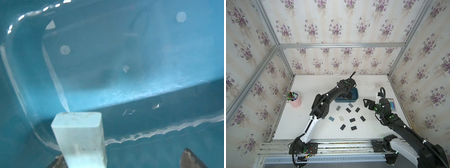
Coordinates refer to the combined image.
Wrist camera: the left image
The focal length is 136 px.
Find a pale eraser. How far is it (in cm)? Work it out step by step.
Location: (79, 142)
Endpoints: (58, 145), (104, 140)
Apparent size = sqrt((104 - 58)**2 + (145 - 140)**2) = 46 px
True size ~ 2.7 cm
Depth = focal length * true size / apparent size = 136 * 2.7 / 46 = 8.0 cm
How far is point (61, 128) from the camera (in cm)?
7.3
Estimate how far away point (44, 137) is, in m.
0.145
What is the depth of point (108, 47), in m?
0.124
